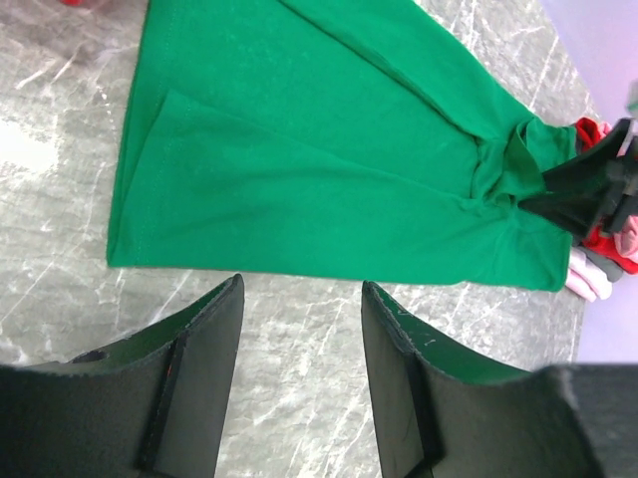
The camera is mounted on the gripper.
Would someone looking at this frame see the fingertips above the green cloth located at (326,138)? No
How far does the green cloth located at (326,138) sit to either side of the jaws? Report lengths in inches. Right 0.4 inches
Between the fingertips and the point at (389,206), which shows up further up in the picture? The point at (389,206)
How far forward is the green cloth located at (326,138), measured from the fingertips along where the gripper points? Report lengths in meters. 0.188 meters
